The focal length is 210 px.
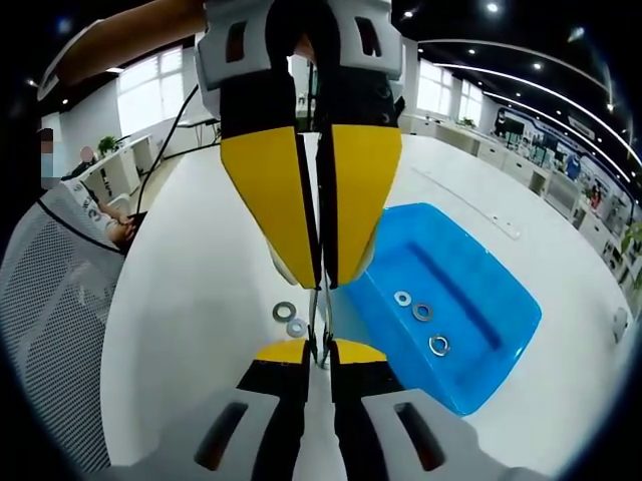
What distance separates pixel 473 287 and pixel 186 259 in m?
0.301

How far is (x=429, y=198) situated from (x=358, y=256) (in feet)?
1.092

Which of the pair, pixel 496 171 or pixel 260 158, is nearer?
pixel 260 158

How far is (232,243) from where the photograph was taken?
0.748 feet

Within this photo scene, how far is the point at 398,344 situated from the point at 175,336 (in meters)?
0.171

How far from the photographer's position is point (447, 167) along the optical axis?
0.500 meters

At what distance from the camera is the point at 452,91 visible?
3701 millimetres

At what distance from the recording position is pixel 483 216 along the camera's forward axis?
29.9cm

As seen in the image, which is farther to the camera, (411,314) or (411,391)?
(411,314)

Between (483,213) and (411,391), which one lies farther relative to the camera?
(483,213)

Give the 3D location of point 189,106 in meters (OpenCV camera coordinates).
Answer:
(-2.580, -2.675, 2.828)

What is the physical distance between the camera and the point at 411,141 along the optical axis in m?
0.741

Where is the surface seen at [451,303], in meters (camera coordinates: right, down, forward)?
(0.120, 0.054, 0.166)

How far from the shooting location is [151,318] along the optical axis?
14.2 cm

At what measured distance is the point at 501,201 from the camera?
36.4 centimetres

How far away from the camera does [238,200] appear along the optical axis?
0.305m

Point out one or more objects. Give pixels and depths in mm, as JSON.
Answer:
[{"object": "container", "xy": [492, 332], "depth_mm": 134}]

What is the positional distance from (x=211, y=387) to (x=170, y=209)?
0.302m
